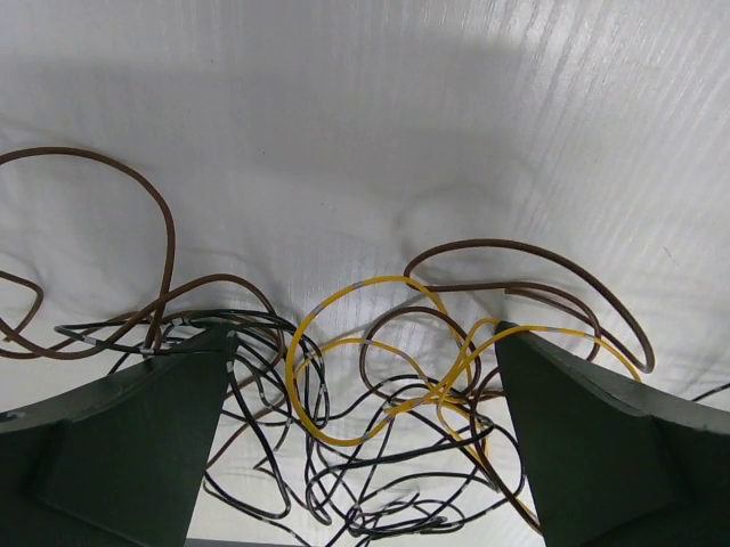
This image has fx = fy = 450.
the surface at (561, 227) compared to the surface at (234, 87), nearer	The surface at (234, 87).
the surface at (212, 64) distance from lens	10.1 centimeters.
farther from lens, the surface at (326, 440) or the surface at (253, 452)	The surface at (253, 452).
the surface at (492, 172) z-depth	11.6 centimeters.
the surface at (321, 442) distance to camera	18.3 centimeters.
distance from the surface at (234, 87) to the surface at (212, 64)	0.6 centimeters.
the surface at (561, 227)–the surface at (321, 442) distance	12.4 centimeters.
